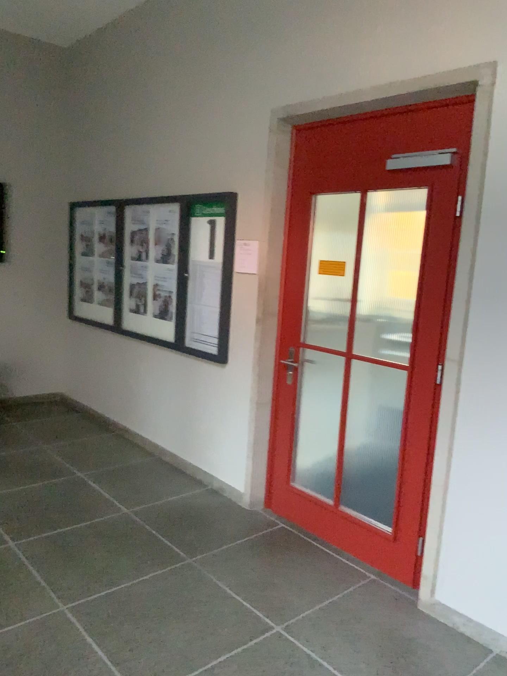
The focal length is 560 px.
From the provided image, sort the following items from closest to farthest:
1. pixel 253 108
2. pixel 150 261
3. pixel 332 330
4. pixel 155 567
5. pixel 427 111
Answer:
pixel 427 111 < pixel 155 567 < pixel 253 108 < pixel 332 330 < pixel 150 261

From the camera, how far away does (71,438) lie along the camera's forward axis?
4.58 m

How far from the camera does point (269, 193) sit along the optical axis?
3350 millimetres

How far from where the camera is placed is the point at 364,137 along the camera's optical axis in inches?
116

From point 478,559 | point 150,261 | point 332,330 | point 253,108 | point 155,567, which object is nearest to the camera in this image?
point 478,559

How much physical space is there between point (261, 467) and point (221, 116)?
90.3 inches

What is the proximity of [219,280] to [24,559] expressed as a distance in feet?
6.47

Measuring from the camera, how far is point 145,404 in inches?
179

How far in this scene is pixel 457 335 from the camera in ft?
8.17

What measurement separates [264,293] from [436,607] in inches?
74.3

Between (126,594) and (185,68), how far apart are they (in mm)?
3384

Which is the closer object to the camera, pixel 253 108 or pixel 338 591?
pixel 338 591

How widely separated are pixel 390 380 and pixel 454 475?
764 millimetres

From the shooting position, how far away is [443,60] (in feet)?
8.18

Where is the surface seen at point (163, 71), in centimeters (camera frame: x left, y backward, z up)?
(66, -420, 194)

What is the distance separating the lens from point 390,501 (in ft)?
9.58

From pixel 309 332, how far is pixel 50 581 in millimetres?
2346

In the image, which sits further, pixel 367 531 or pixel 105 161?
pixel 105 161

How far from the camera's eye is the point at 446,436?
8.34ft

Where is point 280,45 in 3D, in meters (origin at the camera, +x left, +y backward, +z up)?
(-0.16, -3.27, 1.66)

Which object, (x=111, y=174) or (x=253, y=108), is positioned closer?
(x=253, y=108)

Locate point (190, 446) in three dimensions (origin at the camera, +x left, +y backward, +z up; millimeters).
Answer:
(458, -4129, -850)

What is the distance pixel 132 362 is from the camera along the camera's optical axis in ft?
15.3
